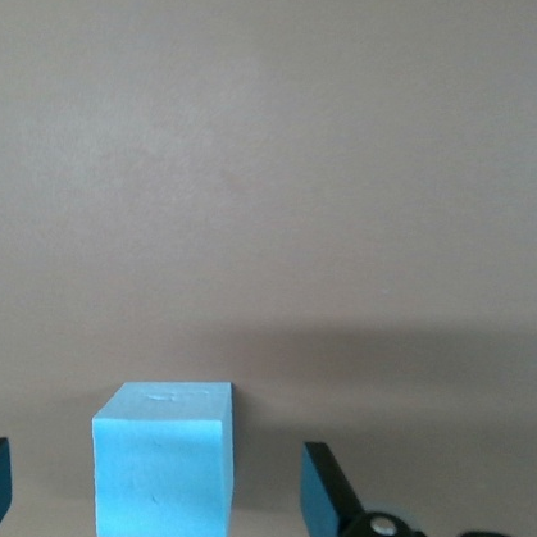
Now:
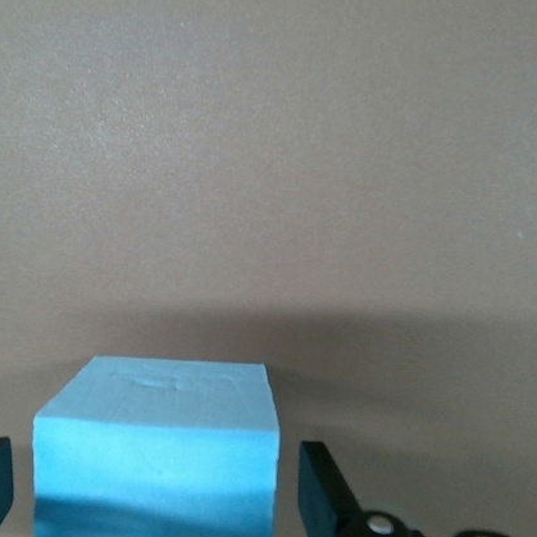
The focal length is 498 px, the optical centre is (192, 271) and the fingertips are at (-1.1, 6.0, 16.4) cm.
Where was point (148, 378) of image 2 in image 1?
[156, 395]
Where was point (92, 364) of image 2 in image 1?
[124, 387]
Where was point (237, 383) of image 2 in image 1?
[209, 395]
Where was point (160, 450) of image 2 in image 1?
[163, 434]
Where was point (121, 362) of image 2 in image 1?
[142, 384]
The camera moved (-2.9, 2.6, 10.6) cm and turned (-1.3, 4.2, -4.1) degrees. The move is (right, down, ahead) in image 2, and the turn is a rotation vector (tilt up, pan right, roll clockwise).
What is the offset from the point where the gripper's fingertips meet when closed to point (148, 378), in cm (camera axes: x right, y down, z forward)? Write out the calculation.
In image 1: (156, 395)
Lens distortion: small
Without the rotation = (156, 395) rotated by (1.3, -4.2, 4.1) degrees = (111, 380)
Shift in x = 111 − 148 = -37 px
Pixels from centre = 111 − 192 = -81 px
Depth = (focal length × move right − pixels from centre × move ahead) / shift = (498 × (-2.9) − (-81) × 10.6) / (-37) = (-1444.2 − (-858.6)) / (-37) = -585.6 / (-37) = 15.8 cm
Right of the camera = (x − centre x) × depth / focal length = (148 − 192) × 15.8 / 498 = -1.4 cm
Down from the camera = (y − centre y) × depth / focal length = (378 − 271) × 15.8 / 498 = 3.4 cm
From the fingertips = (right, down, depth) − fingertips = (-1.4, 3.4, 15.8) − (-1.1, 6.0, 16.4) = (-0.3, -2.6, -0.6) cm
Between the fingers? no
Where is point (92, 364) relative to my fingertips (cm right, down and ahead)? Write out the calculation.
In image 1: (124, 387)
Lens distortion: small, but the point shifts too little to triangulate reliably
Estimated depth ≈ 16.9 cm
Right of the camera = (x − centre x) × depth / focal length = (92 − 192) × 16.9 / 498 = -3.4 cm
Down from the camera = (y − centre y) × depth / focal length = (364 − 271) × 16.9 / 498 = 3.2 cm
From the fingertips = (right, down, depth) − fingertips = (-3.4, 3.2, 16.9) − (-1.1, 6.0, 16.4) = (-2.3, -2.8, 0.5) cm
Between the fingers? no
